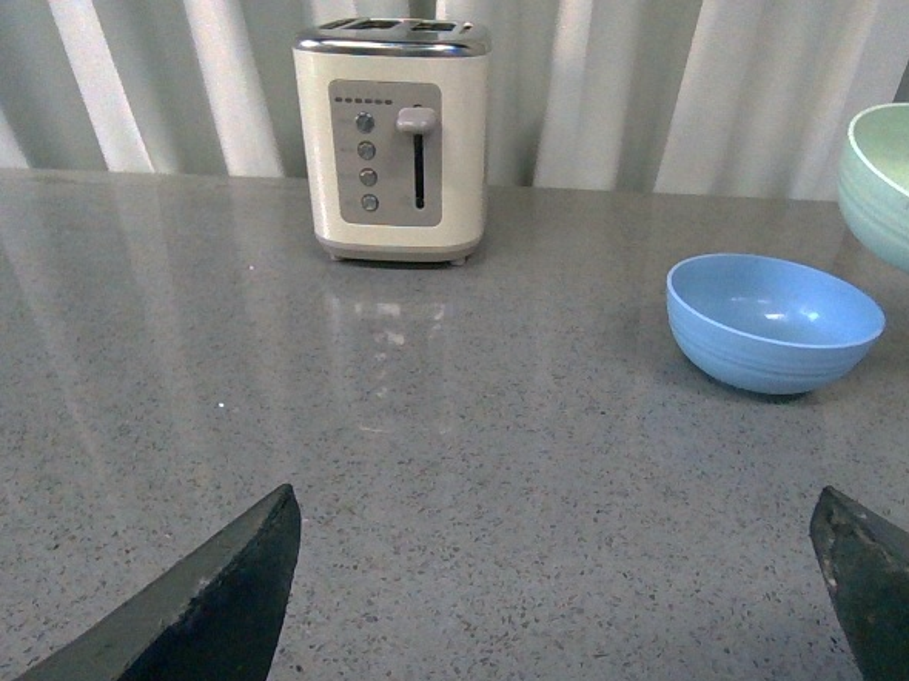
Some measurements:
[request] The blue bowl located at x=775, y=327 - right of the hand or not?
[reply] Yes
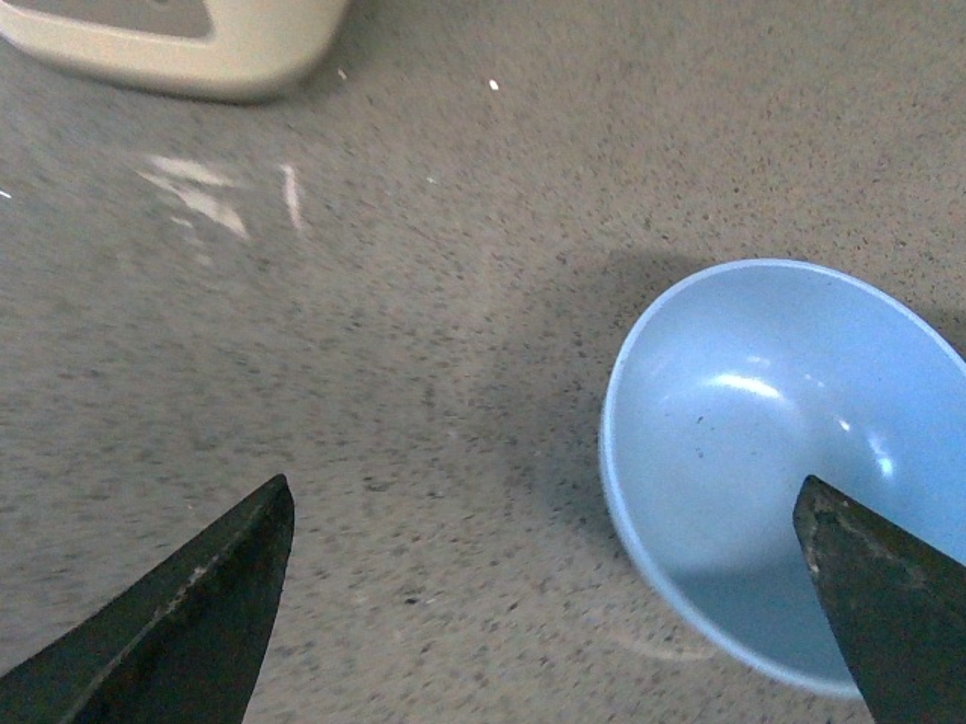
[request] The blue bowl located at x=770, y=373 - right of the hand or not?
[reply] Yes
